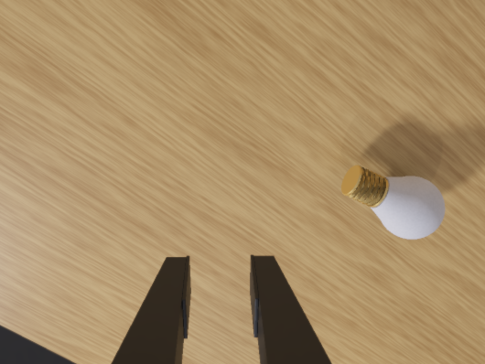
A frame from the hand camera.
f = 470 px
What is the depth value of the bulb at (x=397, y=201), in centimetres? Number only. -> 19.0
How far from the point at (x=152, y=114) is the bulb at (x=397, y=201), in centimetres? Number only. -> 10.5
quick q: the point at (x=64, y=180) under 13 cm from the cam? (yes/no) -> no
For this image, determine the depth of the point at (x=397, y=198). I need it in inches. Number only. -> 7.5
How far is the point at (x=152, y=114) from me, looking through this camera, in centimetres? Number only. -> 19.2
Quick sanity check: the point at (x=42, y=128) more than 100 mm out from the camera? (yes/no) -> yes
